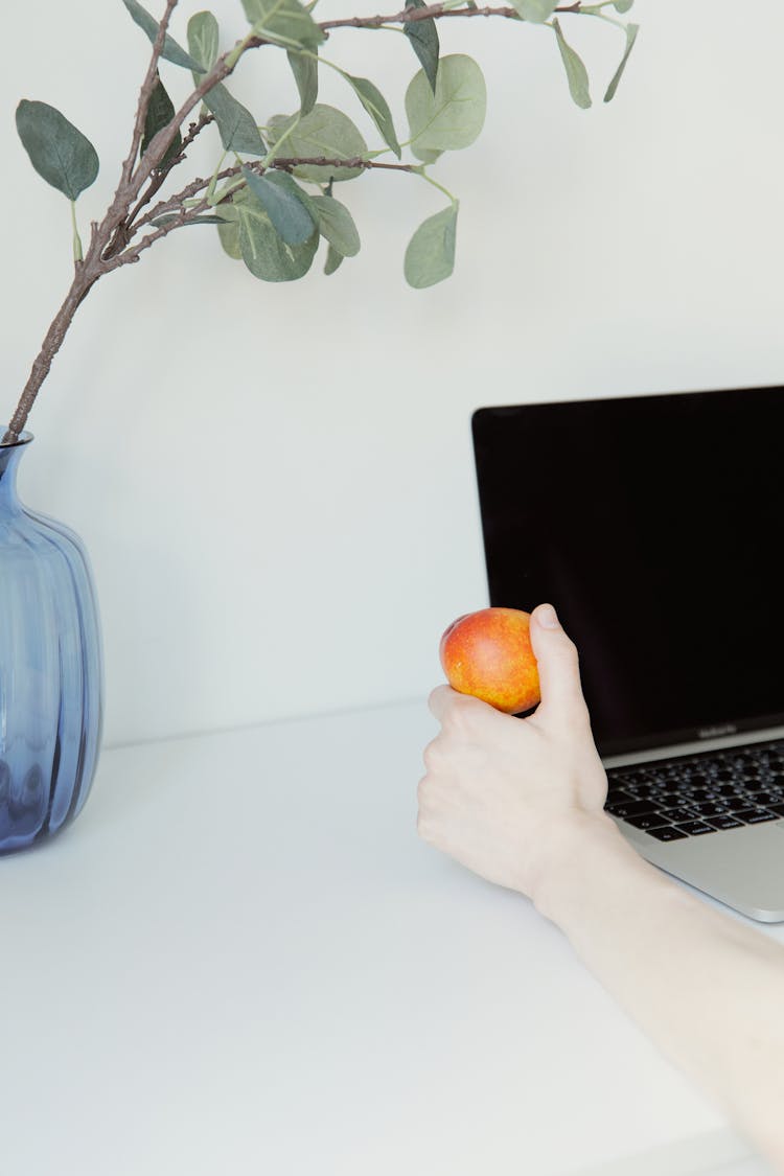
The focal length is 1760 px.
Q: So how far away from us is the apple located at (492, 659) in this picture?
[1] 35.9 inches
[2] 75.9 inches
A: 1
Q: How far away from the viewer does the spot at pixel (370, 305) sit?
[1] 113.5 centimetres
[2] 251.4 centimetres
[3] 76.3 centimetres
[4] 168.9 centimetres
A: 1
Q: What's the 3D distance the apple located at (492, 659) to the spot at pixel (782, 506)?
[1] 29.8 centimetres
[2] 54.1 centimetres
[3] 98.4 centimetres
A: 1
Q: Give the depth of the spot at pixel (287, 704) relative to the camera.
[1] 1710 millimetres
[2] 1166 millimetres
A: 2
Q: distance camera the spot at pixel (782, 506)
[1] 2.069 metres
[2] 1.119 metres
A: 2
